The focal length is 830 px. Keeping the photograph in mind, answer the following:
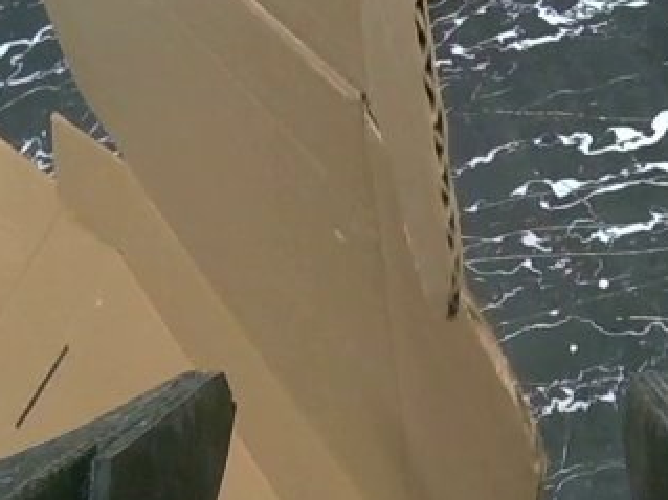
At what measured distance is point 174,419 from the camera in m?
0.13

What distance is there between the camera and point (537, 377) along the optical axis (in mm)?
459

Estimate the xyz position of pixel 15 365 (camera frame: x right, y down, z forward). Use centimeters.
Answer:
(-17.5, 6.5, 48.7)

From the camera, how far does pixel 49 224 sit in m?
0.49

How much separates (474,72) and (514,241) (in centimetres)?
16.1

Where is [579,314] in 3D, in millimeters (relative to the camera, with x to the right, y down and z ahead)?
(146, 39, 476)

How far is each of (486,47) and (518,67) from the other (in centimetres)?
3.4

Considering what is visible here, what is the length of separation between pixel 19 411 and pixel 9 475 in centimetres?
41.2

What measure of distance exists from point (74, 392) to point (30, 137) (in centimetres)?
28.9

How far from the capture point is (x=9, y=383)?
488mm

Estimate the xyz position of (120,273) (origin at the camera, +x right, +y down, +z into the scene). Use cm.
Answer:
(-11.1, 1.3, 45.9)

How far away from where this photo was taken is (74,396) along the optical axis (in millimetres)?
462

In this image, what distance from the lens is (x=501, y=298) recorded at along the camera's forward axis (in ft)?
1.63

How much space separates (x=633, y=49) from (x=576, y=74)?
4.9 cm

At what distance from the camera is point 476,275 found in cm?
51.0

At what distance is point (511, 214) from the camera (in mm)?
530

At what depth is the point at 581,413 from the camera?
43.9cm

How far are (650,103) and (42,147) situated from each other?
1.490 ft
